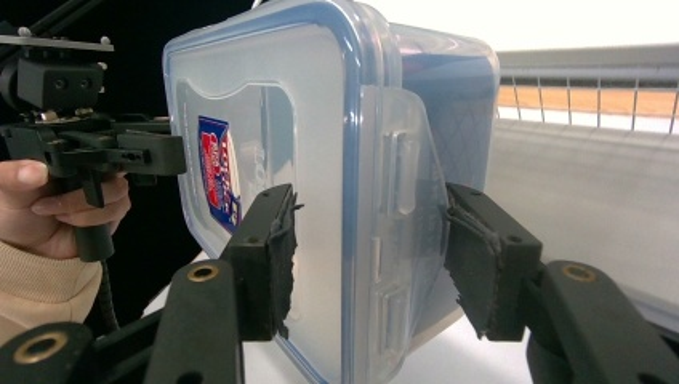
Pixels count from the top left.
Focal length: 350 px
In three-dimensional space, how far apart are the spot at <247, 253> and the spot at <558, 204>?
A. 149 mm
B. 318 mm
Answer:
B
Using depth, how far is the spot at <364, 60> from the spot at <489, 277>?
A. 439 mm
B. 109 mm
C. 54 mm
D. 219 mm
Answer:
C
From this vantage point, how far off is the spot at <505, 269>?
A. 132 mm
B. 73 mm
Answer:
B
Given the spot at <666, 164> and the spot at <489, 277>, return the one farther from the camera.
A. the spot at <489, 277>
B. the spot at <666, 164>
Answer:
B
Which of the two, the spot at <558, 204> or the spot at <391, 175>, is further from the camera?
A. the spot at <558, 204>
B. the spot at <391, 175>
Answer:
A
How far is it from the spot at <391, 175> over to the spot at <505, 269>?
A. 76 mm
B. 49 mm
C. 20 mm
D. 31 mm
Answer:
D
